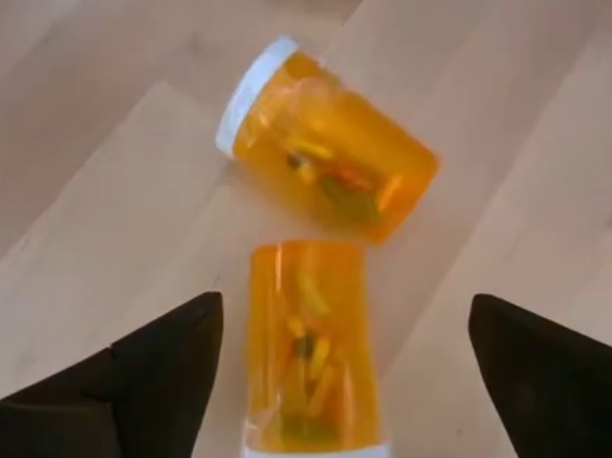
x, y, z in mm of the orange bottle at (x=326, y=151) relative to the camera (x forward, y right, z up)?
(151, 7, 30)
